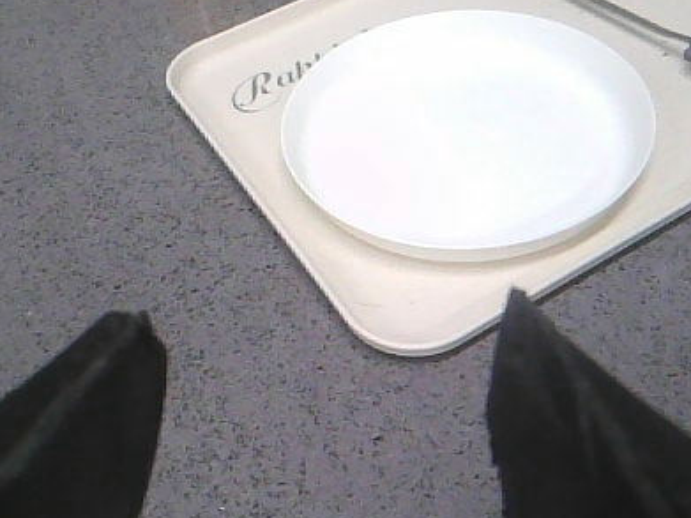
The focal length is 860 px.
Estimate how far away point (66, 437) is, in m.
0.087
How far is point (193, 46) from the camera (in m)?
0.520
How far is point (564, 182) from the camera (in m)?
0.410
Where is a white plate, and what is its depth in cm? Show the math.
Pixel: (456, 137)
Opposite edges: (281, 136), (653, 136)
Span in pixels = 653 - 281 = 372 px
Physical span ≈ 18.1 cm
Depth = focal length · physical span / span in pixels = 860 · 18.1 / 372 = 41.8 cm
